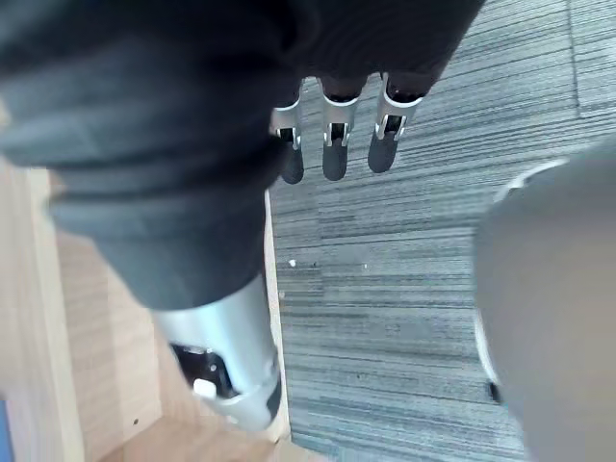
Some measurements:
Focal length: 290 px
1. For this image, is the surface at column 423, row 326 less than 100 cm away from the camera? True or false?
true
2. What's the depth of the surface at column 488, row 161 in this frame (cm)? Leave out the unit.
52
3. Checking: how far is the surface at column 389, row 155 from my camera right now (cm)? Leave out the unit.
18
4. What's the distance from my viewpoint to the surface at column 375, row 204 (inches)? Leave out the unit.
24
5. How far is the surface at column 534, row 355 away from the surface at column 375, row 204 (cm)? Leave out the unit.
54
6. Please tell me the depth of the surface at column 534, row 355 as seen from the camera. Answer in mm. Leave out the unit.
94
